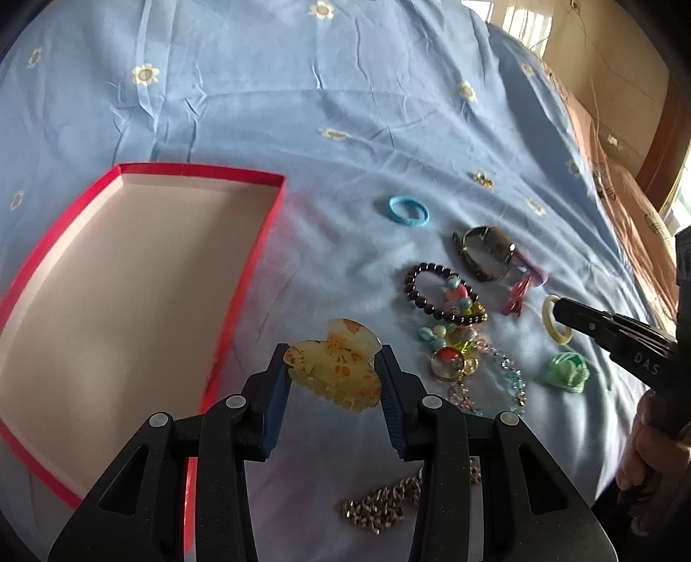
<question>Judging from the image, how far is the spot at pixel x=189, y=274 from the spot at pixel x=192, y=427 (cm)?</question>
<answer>13.2 cm</answer>
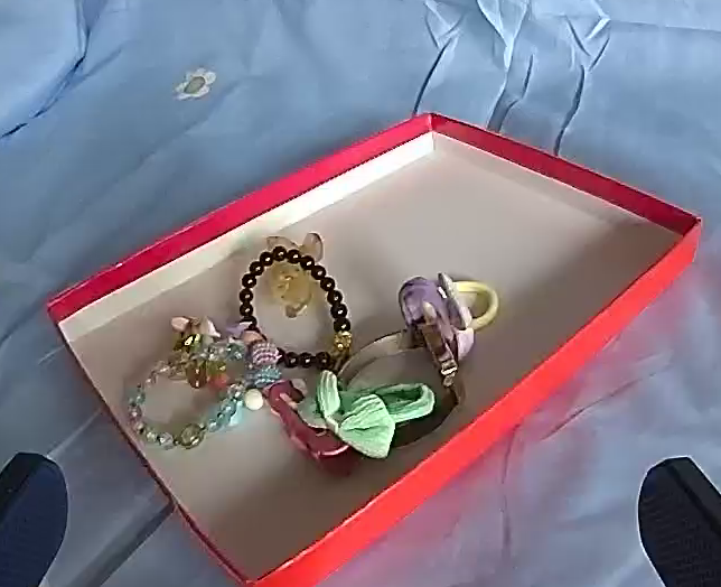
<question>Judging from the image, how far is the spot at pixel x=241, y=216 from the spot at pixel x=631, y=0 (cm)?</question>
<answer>36.4 cm</answer>
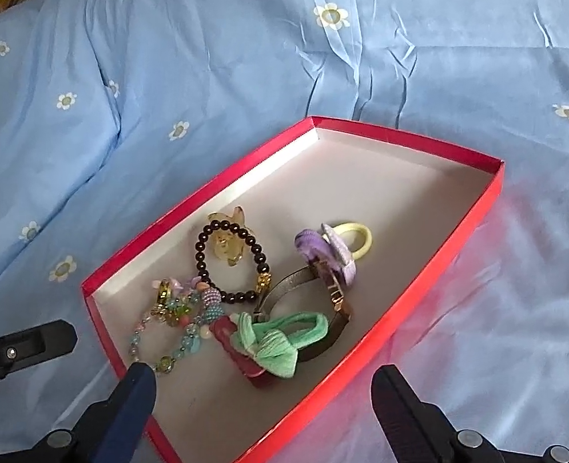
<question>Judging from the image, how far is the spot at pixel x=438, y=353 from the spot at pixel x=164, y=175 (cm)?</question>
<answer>43.7 cm</answer>
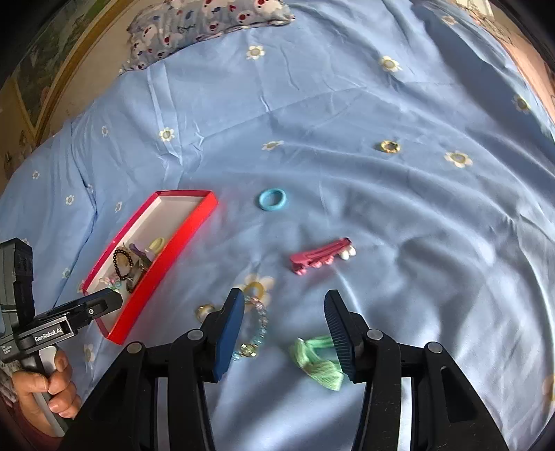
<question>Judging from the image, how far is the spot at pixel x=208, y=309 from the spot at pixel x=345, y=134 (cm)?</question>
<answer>34.6 cm</answer>
